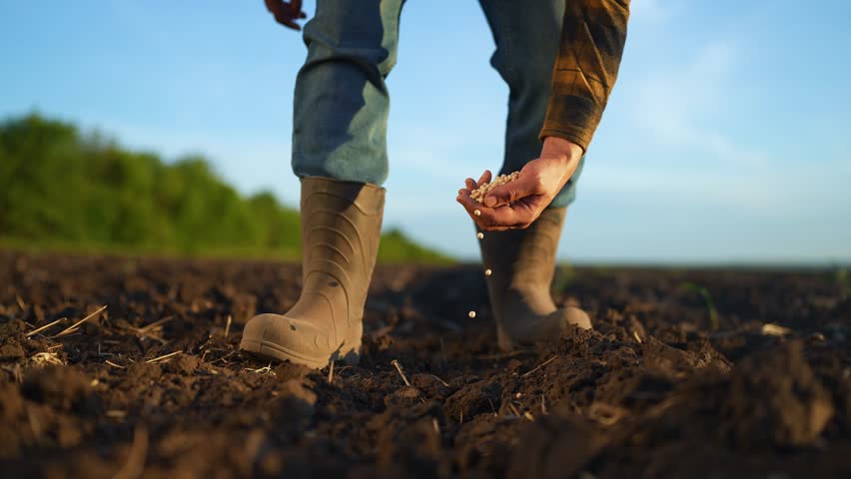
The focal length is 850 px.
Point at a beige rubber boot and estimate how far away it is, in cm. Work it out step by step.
Position in the image: (326, 276)
Opposite edges: (298, 362), (358, 183)
Size in the image = √((358 - 298)² + (362 - 183)²) = 189 px
Actual size ≈ 30.7 cm
Depth = focal length · actual size / size in the image = 850 · 30.7 / 189 = 138.1 cm
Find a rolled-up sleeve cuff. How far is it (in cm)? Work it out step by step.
Position in the image: (571, 119)
Opposite edges: (544, 119), (599, 120)
Size in the image = √((599 - 544)² + (120 - 119)²) = 55 px
Actual size ≈ 8.1 cm
Depth = focal length · actual size / size in the image = 850 · 8.1 / 55 = 125.2 cm
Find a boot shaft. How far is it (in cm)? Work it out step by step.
Position in the image: (340, 235)
Opposite edges: (340, 181), (350, 305)
Size in the image = √((350 - 340)² + (305 - 181)²) = 124 px
Actual size ≈ 20.4 cm
Depth = focal length · actual size / size in the image = 850 · 20.4 / 124 = 139.8 cm
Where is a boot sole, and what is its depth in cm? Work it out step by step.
Position in the image: (288, 354)
Opposite edges: (240, 344), (356, 363)
Size in the image = √((356 - 240)² + (363 - 344)²) = 118 px
Actual size ≈ 17.4 cm
Depth = focal length · actual size / size in the image = 850 · 17.4 / 118 = 125.3 cm
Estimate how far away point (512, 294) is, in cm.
159.5
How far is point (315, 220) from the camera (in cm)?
137.8
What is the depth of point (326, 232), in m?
1.38
